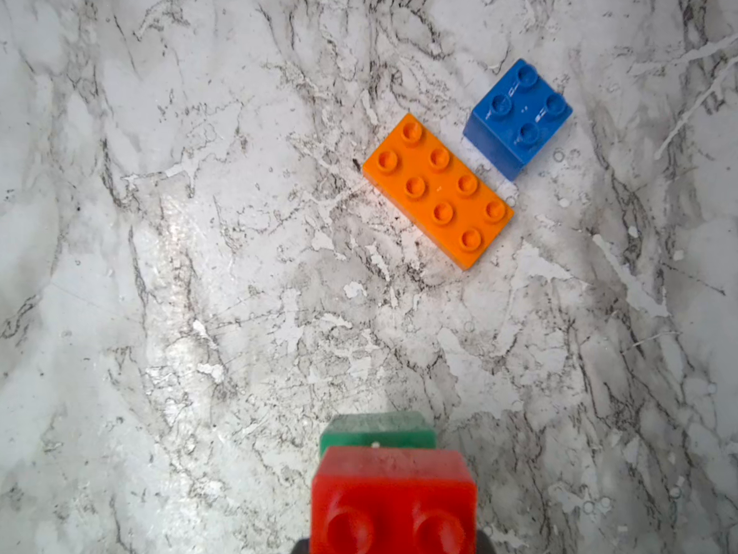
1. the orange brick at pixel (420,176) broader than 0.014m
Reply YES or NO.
YES
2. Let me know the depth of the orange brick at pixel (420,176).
Around 0.185m
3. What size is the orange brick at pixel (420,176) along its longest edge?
Around 0.064m
